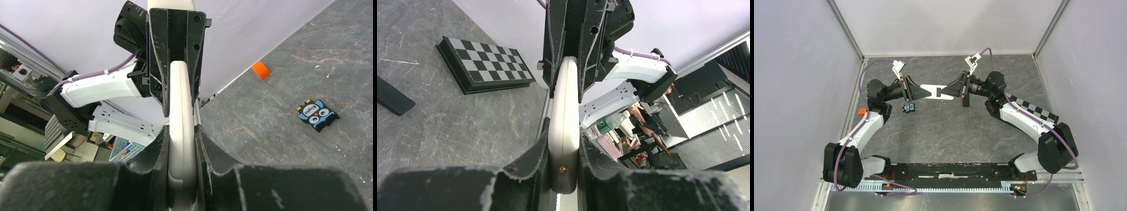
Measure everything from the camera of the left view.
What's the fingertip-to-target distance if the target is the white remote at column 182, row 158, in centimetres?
4.7 cm
